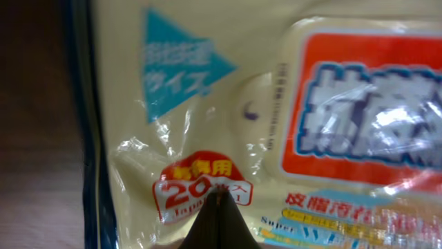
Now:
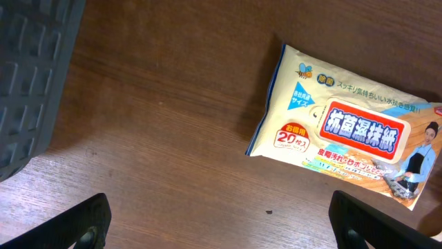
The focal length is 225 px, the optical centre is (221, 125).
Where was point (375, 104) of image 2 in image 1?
out of view
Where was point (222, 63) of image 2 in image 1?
out of view
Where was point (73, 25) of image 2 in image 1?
out of view
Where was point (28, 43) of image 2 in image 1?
out of view
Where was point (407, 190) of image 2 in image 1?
out of view
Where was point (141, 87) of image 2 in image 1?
out of view
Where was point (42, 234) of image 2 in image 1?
on the gripper
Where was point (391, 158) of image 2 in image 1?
out of view
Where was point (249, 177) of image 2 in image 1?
out of view
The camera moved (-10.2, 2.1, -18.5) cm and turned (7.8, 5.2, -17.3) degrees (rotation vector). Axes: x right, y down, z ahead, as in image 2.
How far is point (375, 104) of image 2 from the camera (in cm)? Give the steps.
In image 1: out of view, so can't triangulate
Estimated depth ≈ 25.1 cm
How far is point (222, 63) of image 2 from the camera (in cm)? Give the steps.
In image 1: out of view, so can't triangulate
Estimated depth ≈ 27.4 cm
